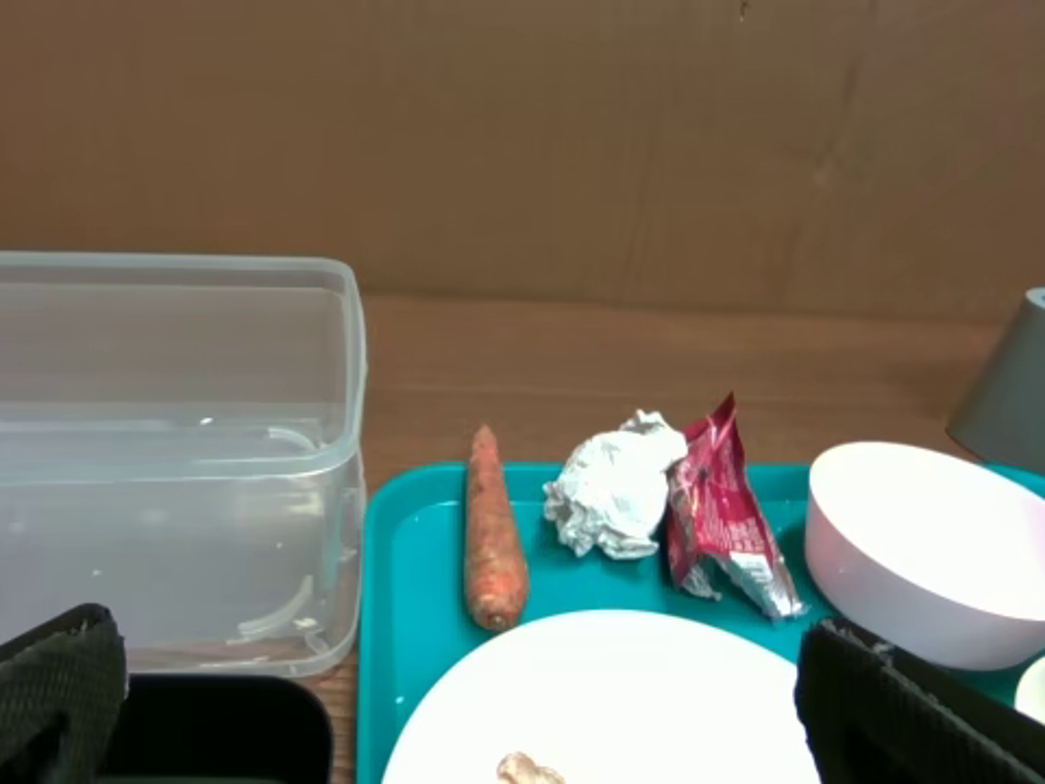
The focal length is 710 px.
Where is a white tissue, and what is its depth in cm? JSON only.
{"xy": [604, 499], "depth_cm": 33.6}
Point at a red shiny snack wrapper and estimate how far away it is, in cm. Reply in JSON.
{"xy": [715, 532], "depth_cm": 33.4}
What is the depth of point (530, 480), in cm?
38.0
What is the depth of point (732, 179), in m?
0.578
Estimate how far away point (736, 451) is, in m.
0.385
